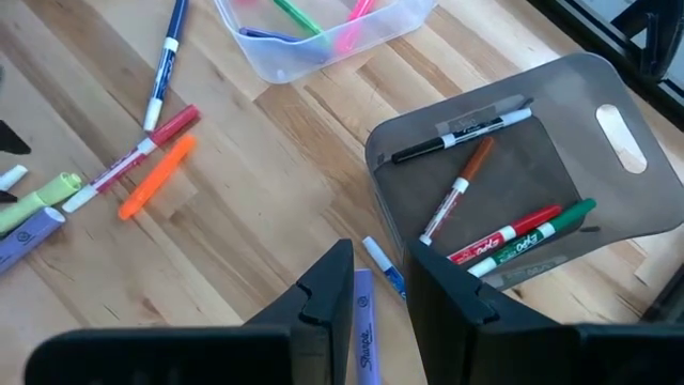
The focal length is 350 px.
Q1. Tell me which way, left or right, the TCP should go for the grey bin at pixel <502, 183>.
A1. right

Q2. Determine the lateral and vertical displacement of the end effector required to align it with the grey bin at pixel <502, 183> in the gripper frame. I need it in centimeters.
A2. right: 12.8 / down: 4.5

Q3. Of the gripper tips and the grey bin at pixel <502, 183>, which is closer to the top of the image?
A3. the grey bin at pixel <502, 183>

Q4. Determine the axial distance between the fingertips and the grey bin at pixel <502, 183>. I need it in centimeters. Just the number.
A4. 19.7

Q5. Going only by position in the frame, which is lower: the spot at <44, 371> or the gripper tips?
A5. the spot at <44, 371>

